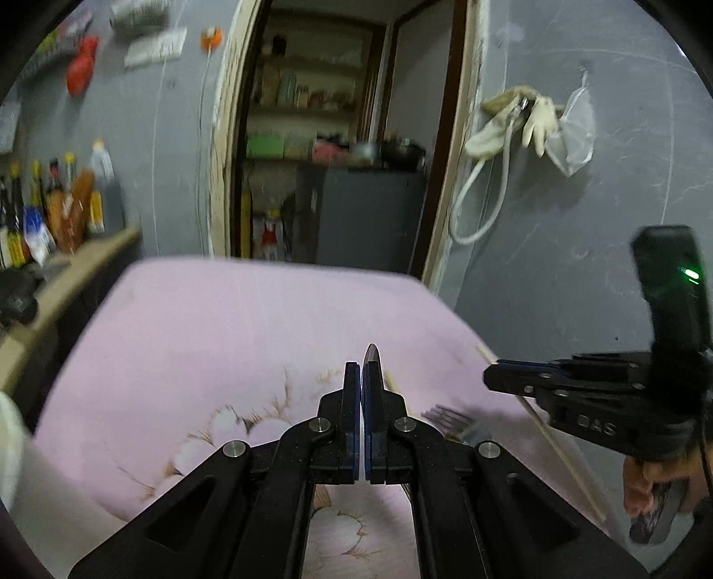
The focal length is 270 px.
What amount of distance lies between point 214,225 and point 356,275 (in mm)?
470

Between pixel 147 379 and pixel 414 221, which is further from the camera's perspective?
pixel 414 221

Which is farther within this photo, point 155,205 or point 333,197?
point 333,197

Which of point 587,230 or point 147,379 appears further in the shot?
point 587,230

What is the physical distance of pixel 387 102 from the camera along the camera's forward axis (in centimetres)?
147.8

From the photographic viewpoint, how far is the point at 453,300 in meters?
1.023

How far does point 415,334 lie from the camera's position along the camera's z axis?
0.300 metres

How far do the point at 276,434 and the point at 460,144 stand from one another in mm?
907

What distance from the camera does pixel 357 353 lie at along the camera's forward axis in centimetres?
26.1

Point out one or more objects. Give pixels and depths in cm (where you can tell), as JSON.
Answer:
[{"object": "fork", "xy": [446, 419], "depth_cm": 20.1}, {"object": "steel spoon", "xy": [372, 356], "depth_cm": 13.2}, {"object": "grey cabinet", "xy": [370, 214], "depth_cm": 114.6}, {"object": "hose", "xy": [506, 162], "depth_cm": 62.1}, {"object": "wooden counter", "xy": [67, 276]}, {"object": "pink flowered cloth", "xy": [214, 339], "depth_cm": 23.8}]

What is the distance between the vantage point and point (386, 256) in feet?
4.210

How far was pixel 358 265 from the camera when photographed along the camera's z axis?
1.255 meters

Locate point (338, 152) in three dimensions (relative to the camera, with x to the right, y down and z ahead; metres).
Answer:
(-0.123, -0.943, 1.561)

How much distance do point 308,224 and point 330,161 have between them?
0.312 m

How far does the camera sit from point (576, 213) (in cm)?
51.0

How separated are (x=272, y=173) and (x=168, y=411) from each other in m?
1.929

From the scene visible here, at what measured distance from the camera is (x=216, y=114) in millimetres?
490

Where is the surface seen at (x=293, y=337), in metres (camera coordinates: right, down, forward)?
(-0.063, 0.036, 0.263)
